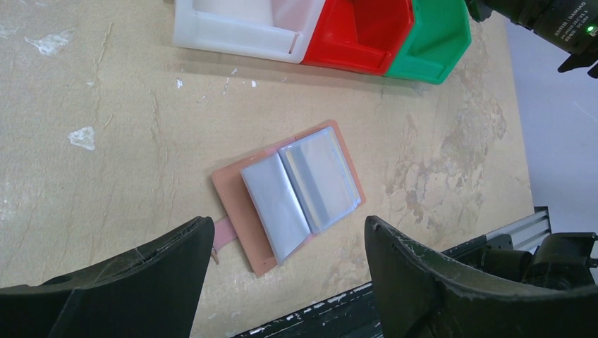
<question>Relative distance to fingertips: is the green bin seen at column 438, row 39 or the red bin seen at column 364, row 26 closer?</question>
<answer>The red bin</answer>
